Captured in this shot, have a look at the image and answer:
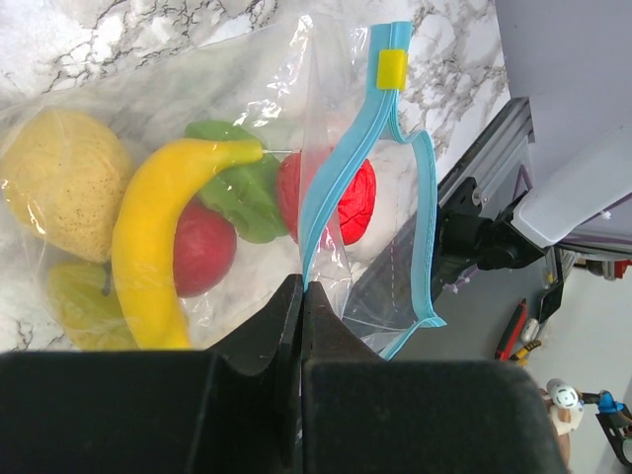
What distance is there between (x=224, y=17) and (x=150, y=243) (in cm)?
20.5

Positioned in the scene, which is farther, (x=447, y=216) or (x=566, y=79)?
(x=566, y=79)

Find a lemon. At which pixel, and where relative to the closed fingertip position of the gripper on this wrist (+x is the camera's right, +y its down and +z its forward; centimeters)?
[61,183], offset (-13.4, -5.1, 6.1)

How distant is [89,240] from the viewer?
0.713 ft

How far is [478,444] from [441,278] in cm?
59.3

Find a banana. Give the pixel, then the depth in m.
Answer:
[158, 232], 0.216 m

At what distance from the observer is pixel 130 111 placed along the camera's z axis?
27.8 centimetres

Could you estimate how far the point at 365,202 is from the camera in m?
0.25

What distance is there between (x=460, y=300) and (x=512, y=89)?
37.9cm

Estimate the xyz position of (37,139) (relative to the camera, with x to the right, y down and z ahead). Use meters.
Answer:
(-0.157, -0.057, 0.213)

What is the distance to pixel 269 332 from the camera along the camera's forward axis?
0.09m

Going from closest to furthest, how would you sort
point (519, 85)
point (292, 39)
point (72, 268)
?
point (72, 268) < point (292, 39) < point (519, 85)

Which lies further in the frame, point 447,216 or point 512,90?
point 512,90

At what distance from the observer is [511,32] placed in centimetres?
60.0

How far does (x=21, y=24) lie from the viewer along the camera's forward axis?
0.753 feet

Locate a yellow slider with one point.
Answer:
(393, 67)

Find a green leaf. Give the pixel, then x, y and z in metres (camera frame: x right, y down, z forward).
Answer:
[242,193], at (-0.050, -0.032, 0.253)

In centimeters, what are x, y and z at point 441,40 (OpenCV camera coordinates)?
(16.0, -26.1, 49.8)

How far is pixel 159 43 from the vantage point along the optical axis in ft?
0.92

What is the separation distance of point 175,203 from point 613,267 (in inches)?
63.37

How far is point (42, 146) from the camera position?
21.2 centimetres
